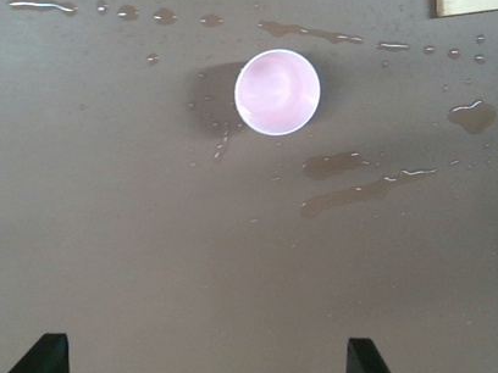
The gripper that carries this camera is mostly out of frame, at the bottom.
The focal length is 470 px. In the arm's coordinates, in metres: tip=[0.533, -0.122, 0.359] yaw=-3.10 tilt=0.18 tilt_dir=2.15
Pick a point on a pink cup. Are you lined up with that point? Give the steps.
Pink cup: pixel (278, 88)
Spot straight below the gripper: (196, 162)
Offset right in the image ≈ 0.087 m
Offset up in the image ≈ 0.078 m
Image right, in the arm's axes = (cos(yaw), sin(yaw)) = (cos(-3.10), sin(-3.10)) = (-0.999, -0.042)
Image up, in the arm's axes = (-sin(yaw), cos(yaw)) = (0.042, -0.999)
Move = offset right · image right + offset up · image up = 0.087 · (-0.999, -0.042) + 0.078 · (0.042, -0.999) = (-0.084, -0.082) m
Target = tip + move = (0.533, -0.122) + (-0.084, -0.082) = (0.449, -0.204) m
Distance to move = √((-0.084)² + (-0.082)²) = 0.117 m
Lined up (within 0.02 m)? 0.117 ≥ 0.02, so no
